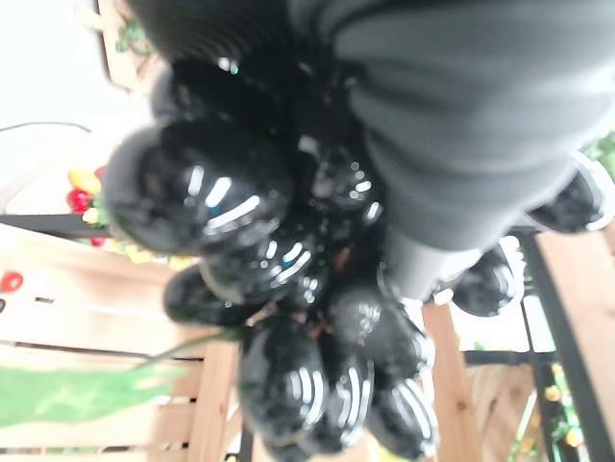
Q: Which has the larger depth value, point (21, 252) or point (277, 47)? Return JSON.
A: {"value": "point (21, 252)"}
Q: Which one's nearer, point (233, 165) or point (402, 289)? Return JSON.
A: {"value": "point (233, 165)"}
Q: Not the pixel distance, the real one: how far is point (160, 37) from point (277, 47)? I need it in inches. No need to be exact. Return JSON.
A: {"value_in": 1}
